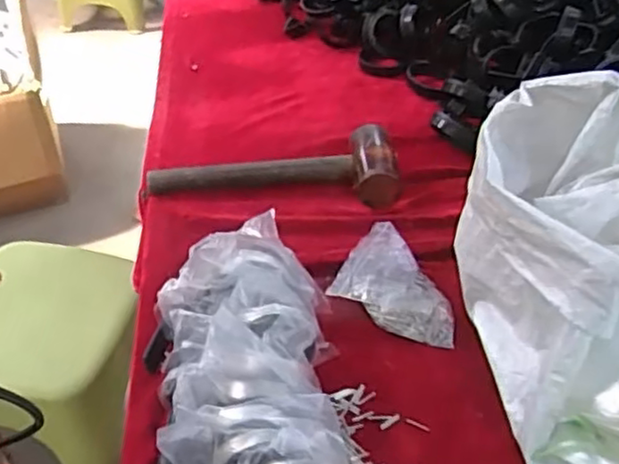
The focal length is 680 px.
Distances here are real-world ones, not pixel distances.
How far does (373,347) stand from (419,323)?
50 millimetres

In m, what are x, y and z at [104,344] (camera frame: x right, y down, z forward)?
(-0.308, 0.170, 1.001)

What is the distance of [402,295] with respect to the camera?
65.8cm

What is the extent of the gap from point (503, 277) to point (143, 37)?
2.492 metres

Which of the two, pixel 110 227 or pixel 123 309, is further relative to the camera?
pixel 110 227

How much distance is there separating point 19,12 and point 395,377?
1.698 metres

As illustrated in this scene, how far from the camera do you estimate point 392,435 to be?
0.568m

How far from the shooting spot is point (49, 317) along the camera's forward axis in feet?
3.398

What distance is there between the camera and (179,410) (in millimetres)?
492

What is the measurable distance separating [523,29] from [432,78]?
135 mm

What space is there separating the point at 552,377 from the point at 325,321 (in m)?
0.213

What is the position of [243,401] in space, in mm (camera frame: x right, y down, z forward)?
(-49, 127, 501)

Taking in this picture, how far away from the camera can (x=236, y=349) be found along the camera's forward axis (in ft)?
1.648

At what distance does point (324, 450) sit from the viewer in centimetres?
48.1

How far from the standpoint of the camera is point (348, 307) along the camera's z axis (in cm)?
66.1

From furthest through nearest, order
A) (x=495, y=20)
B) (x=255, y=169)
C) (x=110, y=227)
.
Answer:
1. (x=110, y=227)
2. (x=495, y=20)
3. (x=255, y=169)

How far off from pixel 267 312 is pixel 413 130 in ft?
1.416

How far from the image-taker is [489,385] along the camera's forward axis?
1.982 ft

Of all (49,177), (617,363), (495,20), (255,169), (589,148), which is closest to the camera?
(617,363)

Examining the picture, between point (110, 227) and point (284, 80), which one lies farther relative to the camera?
point (110, 227)

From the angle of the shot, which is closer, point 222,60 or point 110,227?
point 222,60

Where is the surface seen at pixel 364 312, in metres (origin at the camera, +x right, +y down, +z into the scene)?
(0.053, 0.078, 0.658)

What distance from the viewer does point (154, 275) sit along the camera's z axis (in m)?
0.704
